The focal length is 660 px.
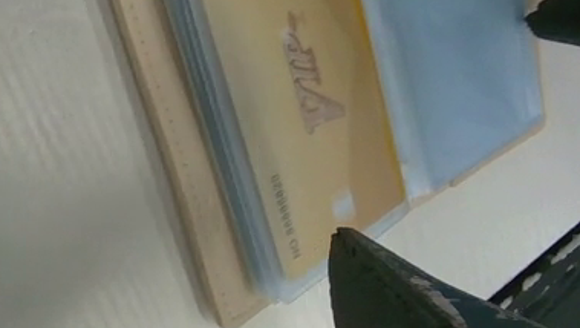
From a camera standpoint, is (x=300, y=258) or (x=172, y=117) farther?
(x=300, y=258)

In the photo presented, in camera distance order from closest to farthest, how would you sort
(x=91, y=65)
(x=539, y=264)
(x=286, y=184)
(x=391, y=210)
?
(x=91, y=65) < (x=286, y=184) < (x=391, y=210) < (x=539, y=264)

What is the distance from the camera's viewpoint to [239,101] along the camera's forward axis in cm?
16.8

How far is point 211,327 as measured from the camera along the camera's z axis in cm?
18.6

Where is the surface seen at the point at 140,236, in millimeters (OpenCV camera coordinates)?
(-39, 19, 168)

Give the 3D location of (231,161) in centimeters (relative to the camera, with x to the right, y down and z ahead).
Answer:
(-1.5, -0.1, 17.0)

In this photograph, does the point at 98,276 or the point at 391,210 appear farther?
the point at 391,210

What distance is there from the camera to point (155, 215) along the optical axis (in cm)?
17.0

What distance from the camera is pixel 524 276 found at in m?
0.278

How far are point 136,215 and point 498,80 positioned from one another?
13.9 centimetres

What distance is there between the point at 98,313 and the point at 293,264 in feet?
0.178

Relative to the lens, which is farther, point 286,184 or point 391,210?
point 391,210

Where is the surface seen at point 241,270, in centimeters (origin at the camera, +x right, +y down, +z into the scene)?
(-1.4, 2.9, 18.4)

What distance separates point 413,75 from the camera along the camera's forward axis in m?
0.216

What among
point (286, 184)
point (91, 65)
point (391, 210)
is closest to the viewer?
point (91, 65)

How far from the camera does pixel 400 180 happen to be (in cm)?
21.2

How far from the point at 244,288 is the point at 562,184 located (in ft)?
0.520

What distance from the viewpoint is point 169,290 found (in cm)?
17.5

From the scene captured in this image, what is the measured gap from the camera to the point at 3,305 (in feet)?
0.480

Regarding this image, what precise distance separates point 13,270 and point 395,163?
11.7 cm

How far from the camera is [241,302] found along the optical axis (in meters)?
0.187

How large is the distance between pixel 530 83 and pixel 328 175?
0.338ft
